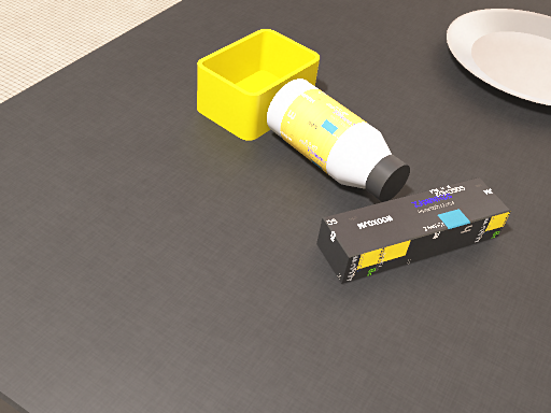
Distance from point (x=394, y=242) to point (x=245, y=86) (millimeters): 208
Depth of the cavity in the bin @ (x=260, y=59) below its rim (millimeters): 37
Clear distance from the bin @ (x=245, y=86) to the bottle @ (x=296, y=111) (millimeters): 5
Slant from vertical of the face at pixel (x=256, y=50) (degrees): 0
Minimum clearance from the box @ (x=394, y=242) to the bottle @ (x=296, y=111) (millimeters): 10
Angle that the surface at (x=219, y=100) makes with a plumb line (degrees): 0
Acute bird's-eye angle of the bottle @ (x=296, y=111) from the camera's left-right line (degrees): 49
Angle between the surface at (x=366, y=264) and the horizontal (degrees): 90
